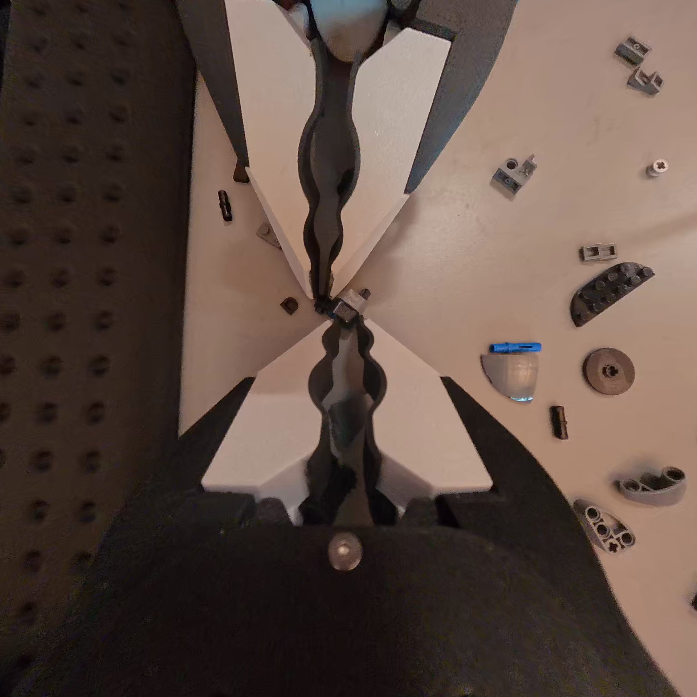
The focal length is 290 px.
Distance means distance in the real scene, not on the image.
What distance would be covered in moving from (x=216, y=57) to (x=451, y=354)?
14.7 centimetres

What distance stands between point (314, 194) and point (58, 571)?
19.7 centimetres

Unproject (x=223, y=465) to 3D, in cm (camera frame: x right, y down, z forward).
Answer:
(-2.9, 2.7, 6.7)

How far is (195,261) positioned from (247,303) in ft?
0.126

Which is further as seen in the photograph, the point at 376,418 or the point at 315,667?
the point at 376,418

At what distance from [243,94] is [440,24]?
6.1 cm

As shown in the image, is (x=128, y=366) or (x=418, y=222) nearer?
(x=128, y=366)

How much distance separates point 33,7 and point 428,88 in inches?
9.15

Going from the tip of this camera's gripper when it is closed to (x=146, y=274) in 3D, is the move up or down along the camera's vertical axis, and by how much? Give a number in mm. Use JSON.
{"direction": "up", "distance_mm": 22}

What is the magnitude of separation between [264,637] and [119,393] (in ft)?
0.448

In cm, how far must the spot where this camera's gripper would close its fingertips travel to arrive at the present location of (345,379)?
3.2

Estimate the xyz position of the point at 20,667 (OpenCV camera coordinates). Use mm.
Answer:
(-139, 135, 124)

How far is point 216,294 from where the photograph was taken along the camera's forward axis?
16.1cm

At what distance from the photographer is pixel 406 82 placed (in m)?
0.088

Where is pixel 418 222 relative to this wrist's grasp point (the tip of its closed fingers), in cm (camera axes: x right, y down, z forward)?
(3.8, -5.5, 1.0)

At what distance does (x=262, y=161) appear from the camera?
0.106m

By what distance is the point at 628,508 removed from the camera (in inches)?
5.63

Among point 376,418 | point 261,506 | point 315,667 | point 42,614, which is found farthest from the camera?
point 42,614

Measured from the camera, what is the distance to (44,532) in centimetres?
13.0

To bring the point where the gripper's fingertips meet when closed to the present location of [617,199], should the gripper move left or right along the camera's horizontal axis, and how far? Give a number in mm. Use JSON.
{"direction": "right", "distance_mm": 146}

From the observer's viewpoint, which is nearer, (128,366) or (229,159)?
(128,366)

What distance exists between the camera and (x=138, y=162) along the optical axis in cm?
14.9

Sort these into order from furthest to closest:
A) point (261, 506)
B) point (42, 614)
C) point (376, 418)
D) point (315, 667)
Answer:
1. point (42, 614)
2. point (376, 418)
3. point (261, 506)
4. point (315, 667)

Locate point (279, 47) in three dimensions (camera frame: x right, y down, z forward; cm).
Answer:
(-2.0, -8.8, 8.6)

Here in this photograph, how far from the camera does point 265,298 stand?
160 mm

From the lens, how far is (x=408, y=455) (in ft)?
0.230

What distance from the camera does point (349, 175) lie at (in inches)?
6.30
